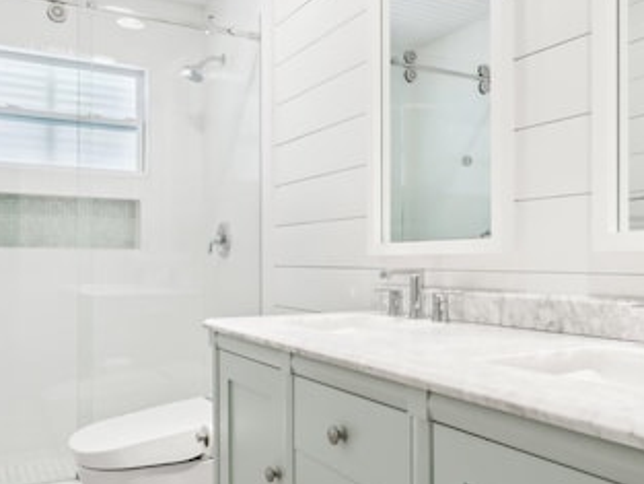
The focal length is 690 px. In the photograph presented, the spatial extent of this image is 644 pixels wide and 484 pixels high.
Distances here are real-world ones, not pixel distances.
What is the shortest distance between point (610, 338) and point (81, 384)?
2039 millimetres

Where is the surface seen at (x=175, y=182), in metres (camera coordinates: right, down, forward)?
(-0.58, -0.24, 2.86)

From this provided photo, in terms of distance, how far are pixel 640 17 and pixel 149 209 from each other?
2.00 m

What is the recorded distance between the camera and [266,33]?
279 centimetres

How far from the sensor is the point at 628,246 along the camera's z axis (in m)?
1.27

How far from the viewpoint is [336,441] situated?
1.18m

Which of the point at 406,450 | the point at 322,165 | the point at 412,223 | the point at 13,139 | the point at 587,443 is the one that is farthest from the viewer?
the point at 13,139

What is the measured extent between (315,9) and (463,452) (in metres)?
1.91

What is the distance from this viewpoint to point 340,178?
89.3 inches

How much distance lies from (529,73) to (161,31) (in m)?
1.78

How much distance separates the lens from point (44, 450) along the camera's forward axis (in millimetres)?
2673

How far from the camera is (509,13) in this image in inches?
61.6

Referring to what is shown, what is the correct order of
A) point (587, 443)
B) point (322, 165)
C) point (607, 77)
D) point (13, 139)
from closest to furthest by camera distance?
point (587, 443)
point (607, 77)
point (322, 165)
point (13, 139)

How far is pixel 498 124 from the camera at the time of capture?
5.14ft

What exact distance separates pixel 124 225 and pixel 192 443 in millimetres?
1057

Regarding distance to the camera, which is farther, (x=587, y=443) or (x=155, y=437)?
(x=155, y=437)

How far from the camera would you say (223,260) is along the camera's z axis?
9.33 feet

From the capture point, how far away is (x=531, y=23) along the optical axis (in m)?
1.52

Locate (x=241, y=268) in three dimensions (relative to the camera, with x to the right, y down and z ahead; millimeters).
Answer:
(-319, 112, 2815)

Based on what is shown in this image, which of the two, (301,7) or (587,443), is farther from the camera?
(301,7)

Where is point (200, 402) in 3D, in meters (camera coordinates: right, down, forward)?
(-0.44, 0.59, 2.54)

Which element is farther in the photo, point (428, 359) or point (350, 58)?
point (350, 58)

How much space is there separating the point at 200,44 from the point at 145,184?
622mm
